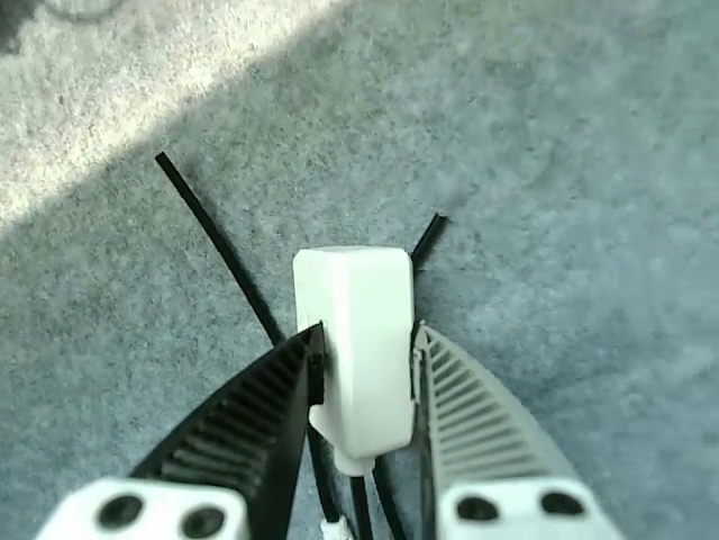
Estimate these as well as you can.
Q: Estimate depth: point (342, 450). No need to be exact.
A: about 5 inches
Q: Would you say point (380, 495) is behind the white boxy plastic plug at (351, 297), depth-wise, from the camera's view?
A: yes
Q: At what distance from the camera does point (346, 497) appear? No need to be exact.
A: about 7 inches
Q: When you look at this picture and think about how far things are from the camera, which would you say is nearer, point (336, 380) or point (132, 394)?
A: point (336, 380)
Q: i need the depth for point (110, 357)
No need to be exact.
A: about 7 inches
Q: distance camera point (539, 96)
No need to be exact.
A: about 5 inches
